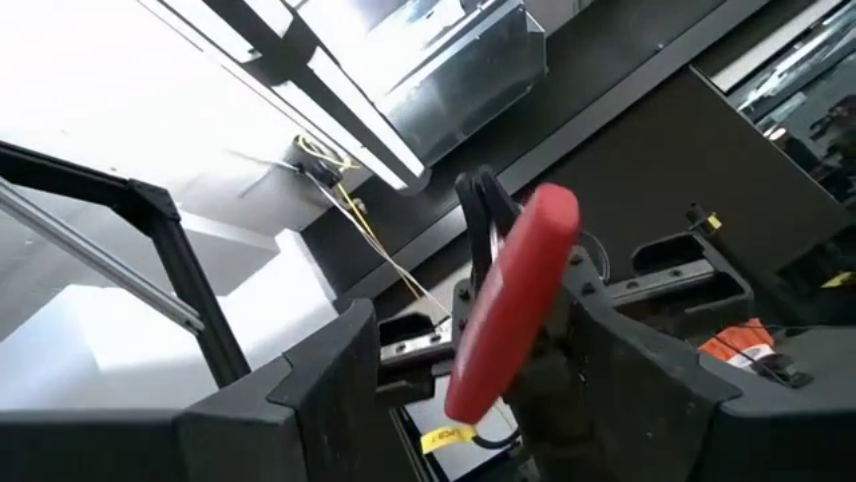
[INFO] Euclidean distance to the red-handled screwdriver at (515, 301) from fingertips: 0.4 inches
